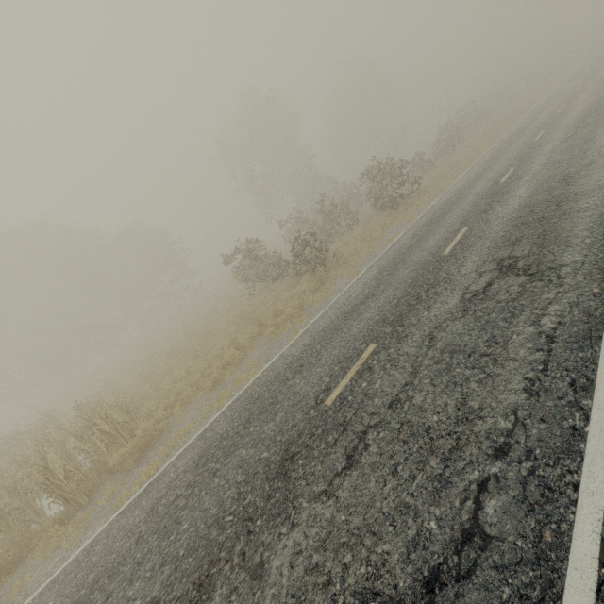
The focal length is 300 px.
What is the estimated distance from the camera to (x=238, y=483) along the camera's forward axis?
16.7 ft

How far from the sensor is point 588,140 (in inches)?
427

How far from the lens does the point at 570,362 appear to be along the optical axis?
387 cm

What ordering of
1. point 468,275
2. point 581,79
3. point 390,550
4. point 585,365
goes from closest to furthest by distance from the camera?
point 390,550 → point 585,365 → point 468,275 → point 581,79

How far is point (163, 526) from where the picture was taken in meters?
5.21

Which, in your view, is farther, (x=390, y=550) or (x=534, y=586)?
(x=390, y=550)

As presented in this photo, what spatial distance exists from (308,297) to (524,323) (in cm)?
900

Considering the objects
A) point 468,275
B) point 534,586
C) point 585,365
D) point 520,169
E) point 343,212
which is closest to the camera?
point 534,586

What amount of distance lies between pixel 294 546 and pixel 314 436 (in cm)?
163

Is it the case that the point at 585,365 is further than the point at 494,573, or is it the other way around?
the point at 585,365

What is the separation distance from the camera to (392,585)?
284 centimetres

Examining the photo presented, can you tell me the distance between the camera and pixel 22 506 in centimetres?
856

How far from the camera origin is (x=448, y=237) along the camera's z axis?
979 cm

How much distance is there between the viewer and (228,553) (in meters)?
4.02

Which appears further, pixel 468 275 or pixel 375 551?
pixel 468 275

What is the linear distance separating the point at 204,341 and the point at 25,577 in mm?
10168
